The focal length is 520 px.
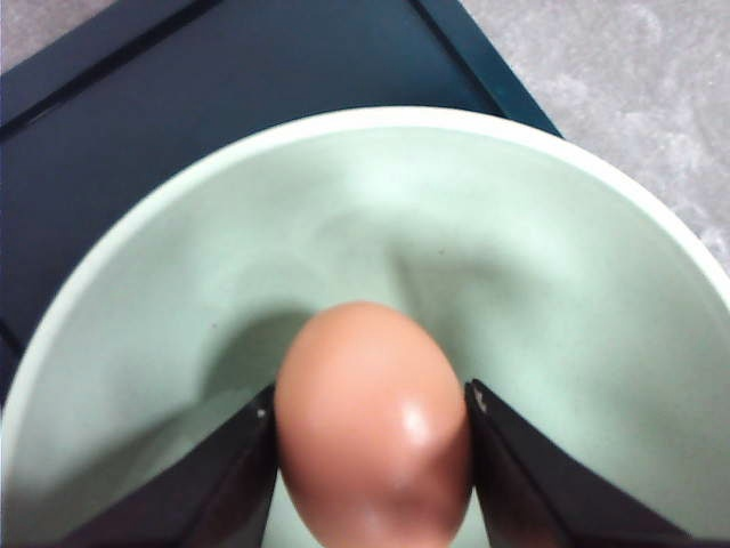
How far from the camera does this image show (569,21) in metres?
0.16

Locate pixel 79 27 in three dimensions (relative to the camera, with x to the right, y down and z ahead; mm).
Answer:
(-81, -66, 140)

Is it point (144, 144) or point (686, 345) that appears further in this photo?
point (144, 144)

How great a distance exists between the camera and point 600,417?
0.13 metres

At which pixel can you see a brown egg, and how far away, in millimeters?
(371, 424), 99 millimeters

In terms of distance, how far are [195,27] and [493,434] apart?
0.13m

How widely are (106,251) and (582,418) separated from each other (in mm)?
112

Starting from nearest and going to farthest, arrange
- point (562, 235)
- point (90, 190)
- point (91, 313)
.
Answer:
point (91, 313) < point (562, 235) < point (90, 190)

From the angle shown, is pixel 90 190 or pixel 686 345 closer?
pixel 686 345

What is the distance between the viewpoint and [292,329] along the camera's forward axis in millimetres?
138

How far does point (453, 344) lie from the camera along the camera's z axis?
14.2 centimetres

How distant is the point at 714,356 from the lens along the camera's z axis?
99 mm

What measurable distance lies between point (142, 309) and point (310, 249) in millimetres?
42

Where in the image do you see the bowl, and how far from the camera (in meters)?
[513, 263], 0.128 meters

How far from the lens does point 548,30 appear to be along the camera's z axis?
15.8 cm

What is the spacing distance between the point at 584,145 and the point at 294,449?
118 mm

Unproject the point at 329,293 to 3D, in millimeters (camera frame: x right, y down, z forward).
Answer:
(-14, 6, 138)

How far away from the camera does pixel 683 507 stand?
10.6 cm

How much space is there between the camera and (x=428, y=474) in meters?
0.10
